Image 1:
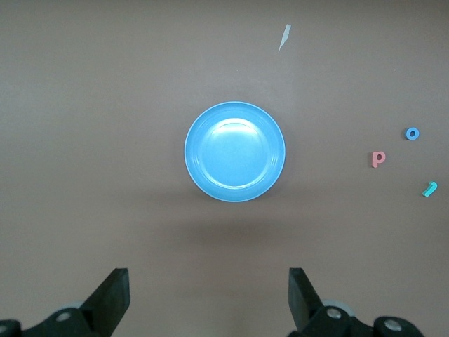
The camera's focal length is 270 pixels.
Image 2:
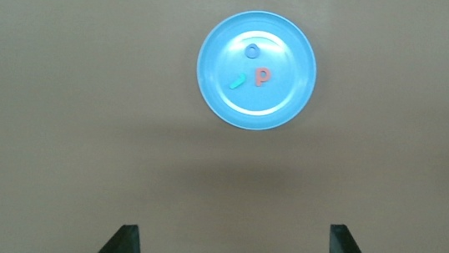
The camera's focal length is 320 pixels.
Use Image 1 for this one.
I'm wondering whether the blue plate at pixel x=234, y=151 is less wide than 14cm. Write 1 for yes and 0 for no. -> 0
